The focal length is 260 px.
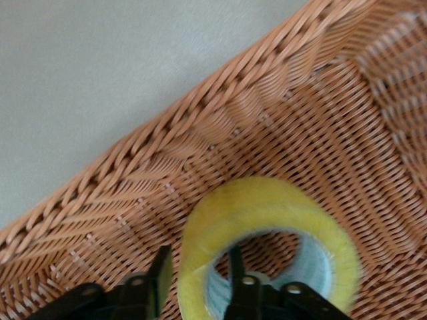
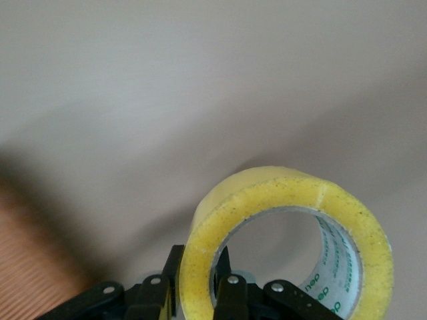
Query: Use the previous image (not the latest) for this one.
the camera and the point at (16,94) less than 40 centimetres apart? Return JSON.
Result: {"estimate": true}
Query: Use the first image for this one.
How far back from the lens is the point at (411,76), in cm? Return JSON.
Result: {"estimate_cm": 15.8}
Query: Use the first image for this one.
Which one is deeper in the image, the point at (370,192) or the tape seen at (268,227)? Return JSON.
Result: {"estimate": "point at (370,192)"}
